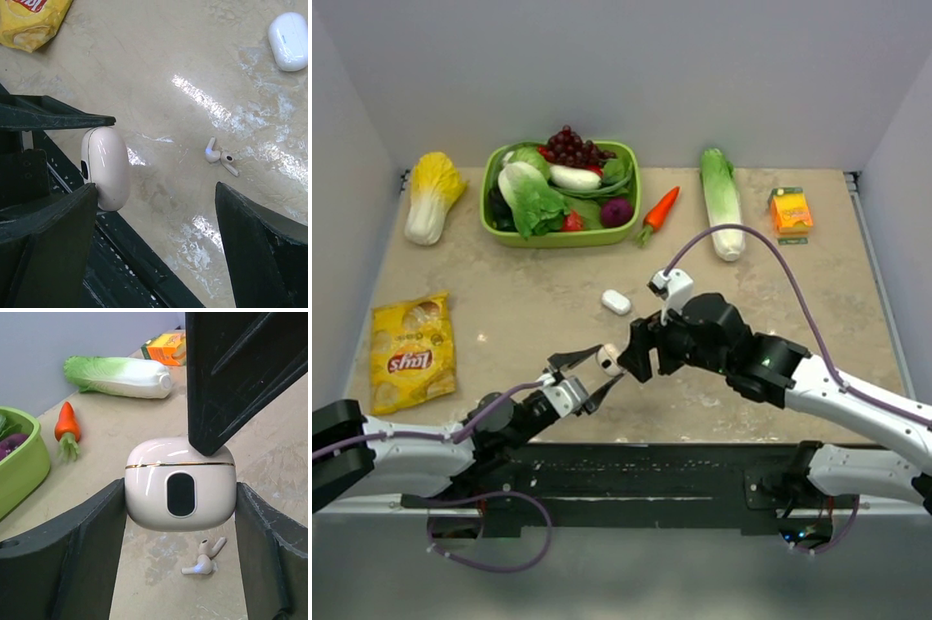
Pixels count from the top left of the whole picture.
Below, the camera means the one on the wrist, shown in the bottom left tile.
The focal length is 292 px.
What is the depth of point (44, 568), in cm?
6.4
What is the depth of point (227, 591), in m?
0.26
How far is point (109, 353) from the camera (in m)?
0.77
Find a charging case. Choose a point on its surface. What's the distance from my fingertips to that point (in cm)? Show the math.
Where the fingertips would meet: at (181, 491), depth ~ 14.8 cm
Charging case: at (180, 485), depth ~ 12.8 cm
Ahead = object depth - fingertip depth = 12.8 - 14.8 = -2.0 cm
Right of the fingertips ~ 0.1 cm
Down from the fingertips ~ -0.6 cm
Straight-line distance = sqrt(ahead**2 + right**2 + down**2) = sqrt((-2.0)**2 + 0.1**2 + (-0.6)**2) = 2.1 cm
